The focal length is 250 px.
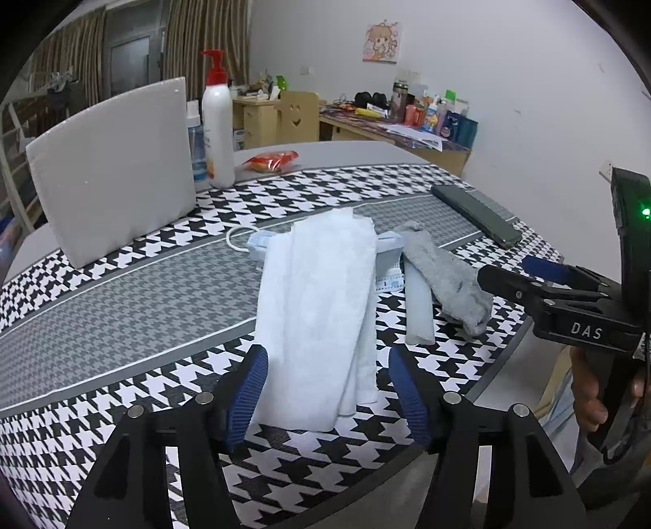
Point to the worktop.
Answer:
[122,292]

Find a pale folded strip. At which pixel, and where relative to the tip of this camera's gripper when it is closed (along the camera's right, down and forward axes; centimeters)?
(416, 304), offset (6.7, -1.9, 4.9)

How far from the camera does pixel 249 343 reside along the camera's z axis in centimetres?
15.6

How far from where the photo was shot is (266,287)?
147 millimetres

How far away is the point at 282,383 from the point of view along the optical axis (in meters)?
0.126

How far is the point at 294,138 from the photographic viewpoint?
1085 mm

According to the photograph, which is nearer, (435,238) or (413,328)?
(413,328)

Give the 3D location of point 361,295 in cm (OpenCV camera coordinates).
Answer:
(1.8, 0.7, 13.5)

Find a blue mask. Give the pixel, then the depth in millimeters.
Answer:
[386,260], 184 millimeters

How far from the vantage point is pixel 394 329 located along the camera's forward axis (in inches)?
6.95

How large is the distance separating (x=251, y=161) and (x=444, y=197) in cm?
30.7

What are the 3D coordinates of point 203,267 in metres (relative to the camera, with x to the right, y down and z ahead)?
(-0.108, -0.014, 0.200)

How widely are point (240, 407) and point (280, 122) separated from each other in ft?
4.685

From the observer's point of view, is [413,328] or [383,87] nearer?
[413,328]

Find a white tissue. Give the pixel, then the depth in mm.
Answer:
(317, 309), 135 mm

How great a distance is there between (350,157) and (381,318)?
0.377m

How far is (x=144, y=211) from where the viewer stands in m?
0.205

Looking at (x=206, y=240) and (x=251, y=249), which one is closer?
(x=251, y=249)

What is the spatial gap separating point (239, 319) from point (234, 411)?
0.105 m

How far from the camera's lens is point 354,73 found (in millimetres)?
1246

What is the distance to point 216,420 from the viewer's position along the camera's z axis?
0.064 meters
